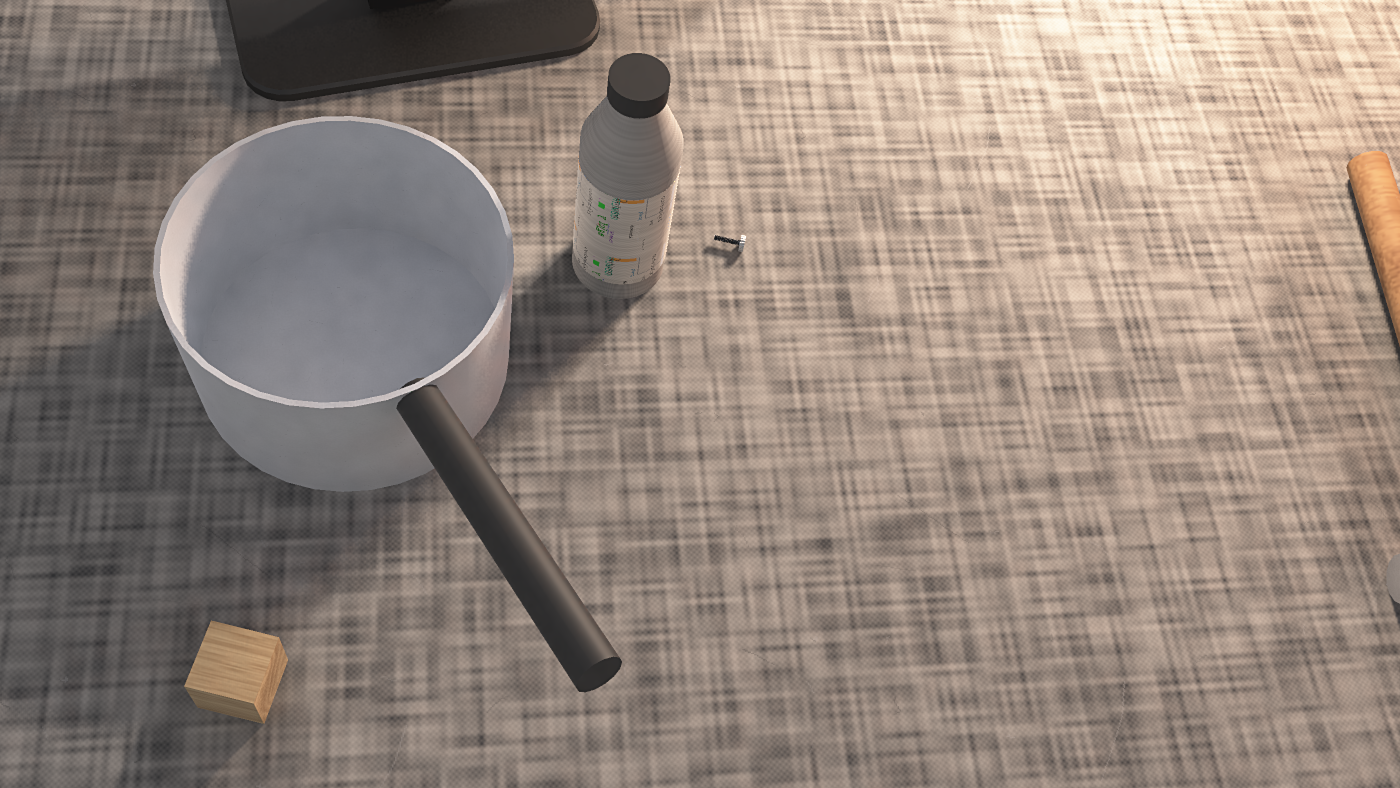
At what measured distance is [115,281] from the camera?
78.8 cm

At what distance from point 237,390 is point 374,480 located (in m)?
0.099

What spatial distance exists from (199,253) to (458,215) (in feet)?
0.439

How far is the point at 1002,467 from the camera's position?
0.796 meters

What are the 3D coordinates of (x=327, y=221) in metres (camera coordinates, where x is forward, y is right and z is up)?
(0.808, -0.207, 0.096)

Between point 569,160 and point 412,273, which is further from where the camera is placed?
point 569,160

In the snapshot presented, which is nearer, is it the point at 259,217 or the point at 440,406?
the point at 440,406

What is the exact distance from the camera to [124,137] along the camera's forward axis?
32.87 inches

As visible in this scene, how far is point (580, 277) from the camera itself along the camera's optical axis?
0.820 metres

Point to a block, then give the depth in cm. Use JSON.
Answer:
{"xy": [237, 672], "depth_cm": 66.1}

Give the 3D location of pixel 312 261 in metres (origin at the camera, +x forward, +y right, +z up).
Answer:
(0.804, -0.215, 0.073)

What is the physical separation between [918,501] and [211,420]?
37.4 cm

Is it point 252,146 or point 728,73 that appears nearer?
point 252,146

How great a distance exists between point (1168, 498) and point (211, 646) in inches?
19.82

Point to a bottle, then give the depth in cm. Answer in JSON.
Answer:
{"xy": [627, 181], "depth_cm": 72.6}

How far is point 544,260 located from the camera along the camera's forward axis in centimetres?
82.7

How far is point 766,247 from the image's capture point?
0.849 meters

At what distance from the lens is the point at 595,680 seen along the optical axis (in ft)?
1.957

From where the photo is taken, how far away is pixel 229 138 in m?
0.843
